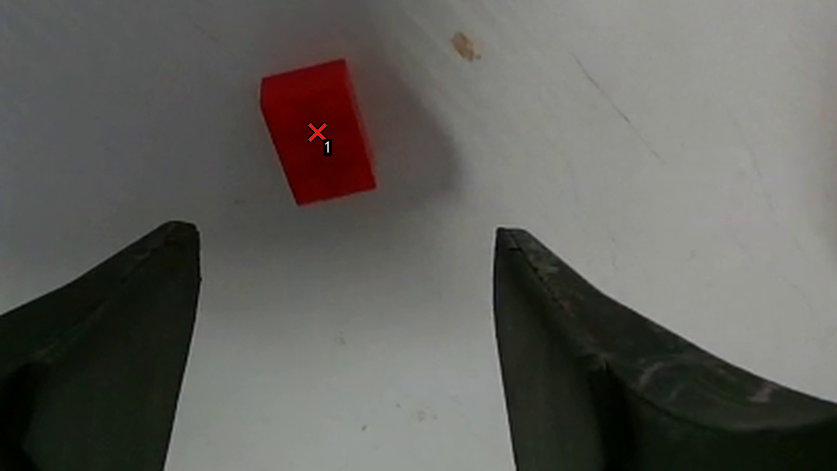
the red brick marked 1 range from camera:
14.9 cm
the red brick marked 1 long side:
2.6 cm
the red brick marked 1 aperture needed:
1.7 cm
